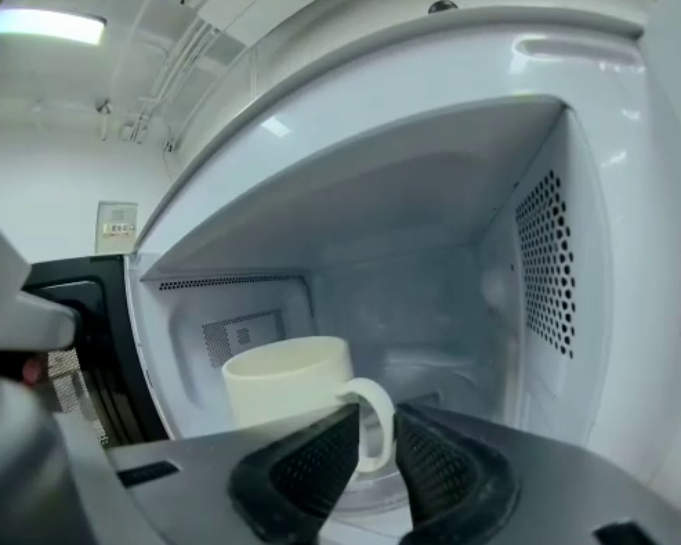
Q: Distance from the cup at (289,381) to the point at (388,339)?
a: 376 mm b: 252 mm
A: b
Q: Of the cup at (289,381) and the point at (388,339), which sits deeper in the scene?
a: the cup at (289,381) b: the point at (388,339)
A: b
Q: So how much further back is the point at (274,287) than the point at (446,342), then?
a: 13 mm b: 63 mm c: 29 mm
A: b
